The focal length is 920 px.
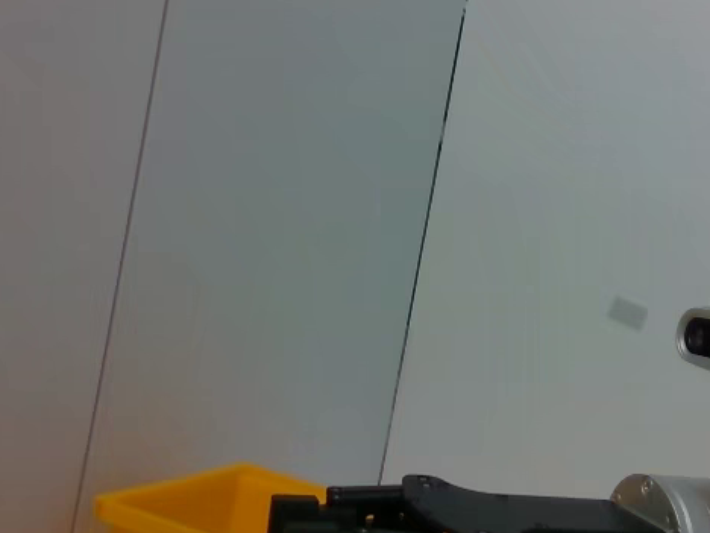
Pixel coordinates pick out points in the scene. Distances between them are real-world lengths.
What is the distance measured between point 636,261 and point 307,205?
317mm

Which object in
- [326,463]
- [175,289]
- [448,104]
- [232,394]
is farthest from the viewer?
[448,104]

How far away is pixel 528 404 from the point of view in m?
0.855

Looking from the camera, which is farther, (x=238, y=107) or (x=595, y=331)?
(x=595, y=331)

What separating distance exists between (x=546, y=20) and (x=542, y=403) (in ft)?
1.164

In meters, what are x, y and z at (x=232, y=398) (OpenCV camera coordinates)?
(-0.086, 0.093, 0.650)

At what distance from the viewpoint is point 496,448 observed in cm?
86.5

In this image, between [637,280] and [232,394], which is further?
[637,280]

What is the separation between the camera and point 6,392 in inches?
18.45

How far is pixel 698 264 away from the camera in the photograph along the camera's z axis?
80.2 cm

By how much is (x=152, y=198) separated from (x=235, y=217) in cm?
8.6

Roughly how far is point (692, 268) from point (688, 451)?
0.522 ft

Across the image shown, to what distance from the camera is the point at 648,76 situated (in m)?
0.822

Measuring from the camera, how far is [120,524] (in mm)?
486

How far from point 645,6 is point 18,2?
580mm

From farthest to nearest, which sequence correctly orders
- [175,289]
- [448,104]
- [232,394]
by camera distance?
[448,104]
[232,394]
[175,289]

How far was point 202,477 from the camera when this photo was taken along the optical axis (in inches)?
22.58

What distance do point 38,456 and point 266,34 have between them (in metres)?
0.298

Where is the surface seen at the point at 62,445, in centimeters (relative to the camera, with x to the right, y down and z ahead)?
(-15.9, 9.8, 51.0)

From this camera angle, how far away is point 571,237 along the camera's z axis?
845mm

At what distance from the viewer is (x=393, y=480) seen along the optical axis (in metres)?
0.903

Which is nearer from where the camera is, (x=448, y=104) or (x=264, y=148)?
(x=264, y=148)

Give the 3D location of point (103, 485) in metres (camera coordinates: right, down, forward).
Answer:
(-0.147, 0.128, 0.546)
